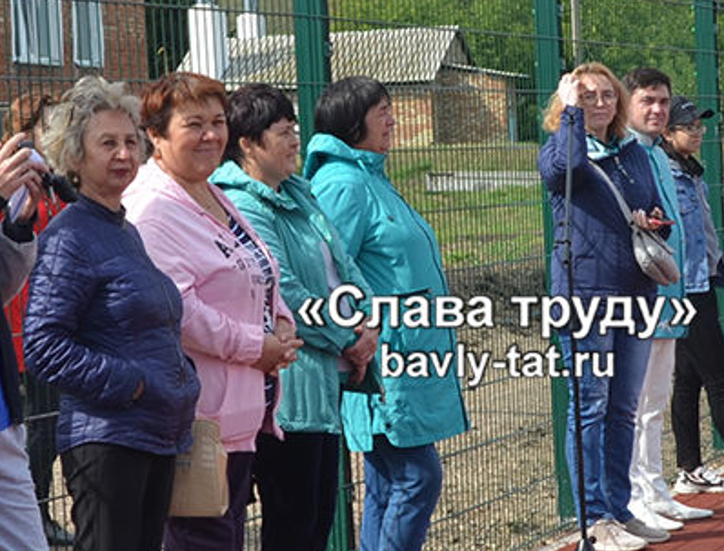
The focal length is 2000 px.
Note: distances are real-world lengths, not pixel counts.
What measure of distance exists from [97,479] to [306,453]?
4.52ft

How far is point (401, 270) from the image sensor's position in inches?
282

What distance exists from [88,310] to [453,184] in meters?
3.11

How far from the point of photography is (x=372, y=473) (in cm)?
733

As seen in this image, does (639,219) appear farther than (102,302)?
Yes

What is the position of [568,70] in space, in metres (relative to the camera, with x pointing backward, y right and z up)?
(-9.69, 1.00, 1.00)

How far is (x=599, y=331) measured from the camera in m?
8.85

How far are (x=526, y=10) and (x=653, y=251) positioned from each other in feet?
4.40

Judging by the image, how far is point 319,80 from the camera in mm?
7509

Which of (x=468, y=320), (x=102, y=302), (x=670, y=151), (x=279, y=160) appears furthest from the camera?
(x=670, y=151)

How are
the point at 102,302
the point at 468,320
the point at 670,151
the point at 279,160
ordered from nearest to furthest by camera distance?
the point at 102,302 → the point at 279,160 → the point at 468,320 → the point at 670,151

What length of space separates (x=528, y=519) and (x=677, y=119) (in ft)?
6.94

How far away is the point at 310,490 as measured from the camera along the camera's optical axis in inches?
265

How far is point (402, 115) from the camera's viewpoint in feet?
26.3

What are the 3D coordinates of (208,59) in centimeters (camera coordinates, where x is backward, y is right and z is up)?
(-677, -51, 73)

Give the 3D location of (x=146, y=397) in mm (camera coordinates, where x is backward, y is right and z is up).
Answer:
(-5463, -582, -330)

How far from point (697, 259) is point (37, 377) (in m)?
5.24

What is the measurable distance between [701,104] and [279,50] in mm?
4819

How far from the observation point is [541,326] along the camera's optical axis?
8806 mm

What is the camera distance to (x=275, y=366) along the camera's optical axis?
6182 millimetres

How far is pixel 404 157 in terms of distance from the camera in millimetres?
7918

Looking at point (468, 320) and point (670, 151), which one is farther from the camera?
point (670, 151)

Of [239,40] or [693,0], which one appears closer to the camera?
[239,40]
